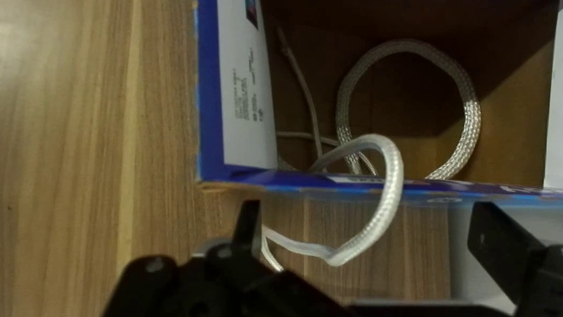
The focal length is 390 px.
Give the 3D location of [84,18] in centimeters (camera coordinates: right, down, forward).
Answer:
(-17.1, -12.1, 34.7)

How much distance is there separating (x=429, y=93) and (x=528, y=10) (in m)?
0.135

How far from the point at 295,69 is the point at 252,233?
0.277 meters

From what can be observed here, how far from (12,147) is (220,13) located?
0.274m

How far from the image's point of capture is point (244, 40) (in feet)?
0.514

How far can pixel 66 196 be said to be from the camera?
0.332 m

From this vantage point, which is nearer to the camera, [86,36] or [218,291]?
[218,291]

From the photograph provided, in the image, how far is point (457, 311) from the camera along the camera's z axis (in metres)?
0.092

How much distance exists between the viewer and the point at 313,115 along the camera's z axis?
38.1cm

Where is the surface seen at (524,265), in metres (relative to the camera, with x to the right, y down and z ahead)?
(0.077, 0.034, 0.122)

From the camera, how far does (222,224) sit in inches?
14.20

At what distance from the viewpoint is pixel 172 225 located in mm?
350

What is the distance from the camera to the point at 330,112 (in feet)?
1.280

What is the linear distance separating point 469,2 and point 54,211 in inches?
14.80

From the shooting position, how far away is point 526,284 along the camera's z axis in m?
0.092

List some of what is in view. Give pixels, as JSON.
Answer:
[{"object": "white string", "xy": [391, 189]}]

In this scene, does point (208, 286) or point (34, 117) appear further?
point (34, 117)

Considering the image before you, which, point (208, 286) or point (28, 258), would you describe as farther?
point (28, 258)
